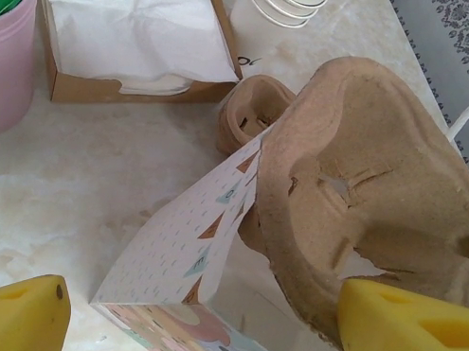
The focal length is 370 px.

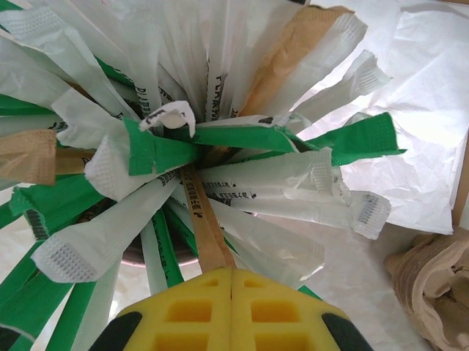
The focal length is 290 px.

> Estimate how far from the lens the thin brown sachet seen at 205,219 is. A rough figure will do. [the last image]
115 mm
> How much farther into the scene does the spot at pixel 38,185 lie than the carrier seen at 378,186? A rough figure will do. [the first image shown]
172 mm
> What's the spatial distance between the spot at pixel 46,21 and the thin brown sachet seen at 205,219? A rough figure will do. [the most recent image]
80 mm
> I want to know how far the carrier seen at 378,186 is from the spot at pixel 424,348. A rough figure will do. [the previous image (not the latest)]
109 mm
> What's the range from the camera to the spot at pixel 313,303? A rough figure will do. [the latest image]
68 mm
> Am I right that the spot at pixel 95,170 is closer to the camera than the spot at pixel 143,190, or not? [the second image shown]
yep
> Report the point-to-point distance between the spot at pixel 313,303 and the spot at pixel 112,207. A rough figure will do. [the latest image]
63 mm
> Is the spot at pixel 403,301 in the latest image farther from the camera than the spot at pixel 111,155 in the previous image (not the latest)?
nope
